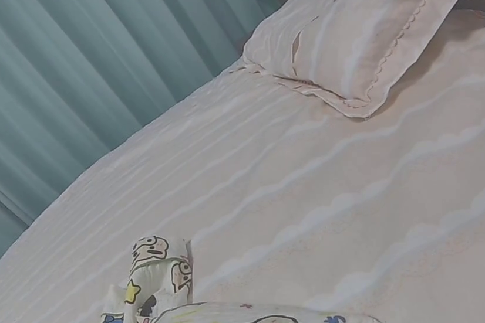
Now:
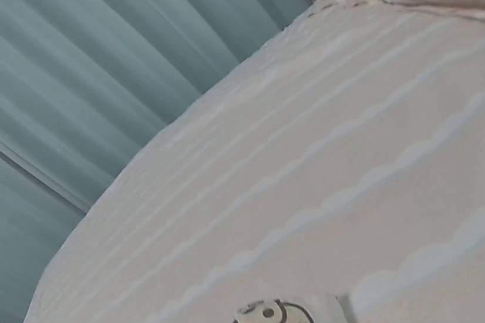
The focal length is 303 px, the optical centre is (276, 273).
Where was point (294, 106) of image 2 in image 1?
[194, 148]
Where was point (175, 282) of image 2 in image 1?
[107, 253]
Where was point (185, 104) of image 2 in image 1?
[126, 134]
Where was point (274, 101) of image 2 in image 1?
[185, 143]
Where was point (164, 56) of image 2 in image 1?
[112, 90]
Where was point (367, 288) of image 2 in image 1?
[194, 235]
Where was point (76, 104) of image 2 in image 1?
[30, 123]
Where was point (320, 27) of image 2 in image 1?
[230, 86]
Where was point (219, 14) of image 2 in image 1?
[163, 58]
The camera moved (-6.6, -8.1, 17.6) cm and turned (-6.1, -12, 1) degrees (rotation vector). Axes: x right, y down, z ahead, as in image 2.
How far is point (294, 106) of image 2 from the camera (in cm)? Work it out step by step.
Same point in image 1: (194, 148)
Lens distortion: too large to triangulate
Depth by eye ≈ 32.8 cm
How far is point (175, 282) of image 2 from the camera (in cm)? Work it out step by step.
Same point in image 1: (107, 253)
Lens distortion: too large to triangulate
Depth by eye ≈ 27.8 cm
